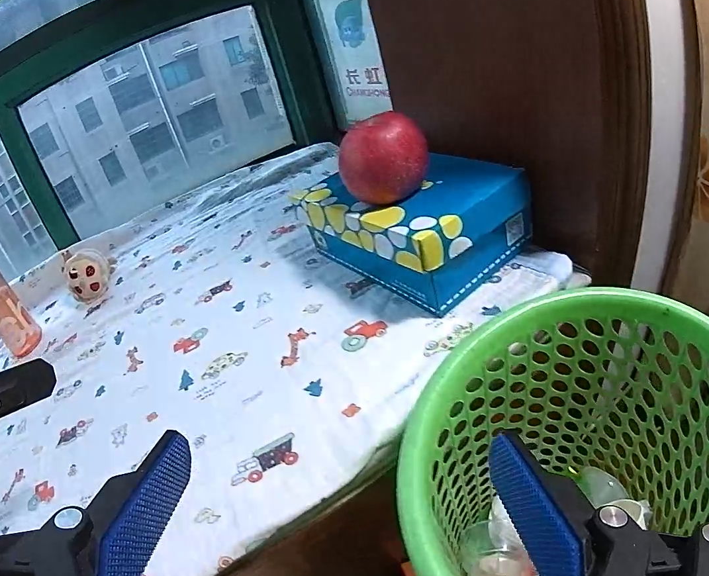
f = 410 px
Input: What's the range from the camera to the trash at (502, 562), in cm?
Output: about 27 cm
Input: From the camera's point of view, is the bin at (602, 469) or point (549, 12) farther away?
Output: the bin at (602, 469)
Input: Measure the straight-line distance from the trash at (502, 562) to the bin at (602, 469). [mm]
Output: about 153 mm
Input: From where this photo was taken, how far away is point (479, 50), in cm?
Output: about 34 cm
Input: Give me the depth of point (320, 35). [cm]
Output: about 80 cm
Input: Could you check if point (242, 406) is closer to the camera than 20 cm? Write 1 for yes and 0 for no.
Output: 0
